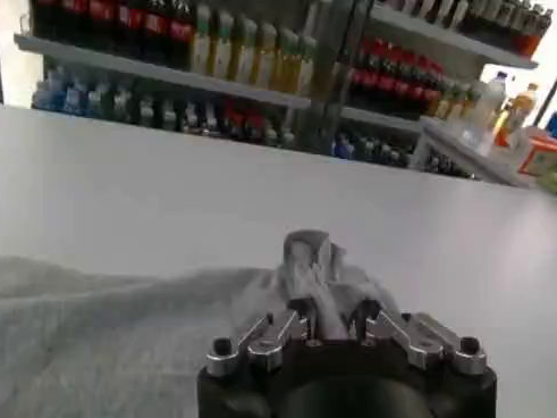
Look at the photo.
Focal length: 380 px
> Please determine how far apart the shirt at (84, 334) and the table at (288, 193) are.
~309 mm
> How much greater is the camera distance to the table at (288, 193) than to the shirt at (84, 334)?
~262 mm
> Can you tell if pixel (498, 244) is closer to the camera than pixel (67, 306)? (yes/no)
no
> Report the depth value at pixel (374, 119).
~1452 mm
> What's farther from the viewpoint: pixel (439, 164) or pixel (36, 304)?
pixel (439, 164)
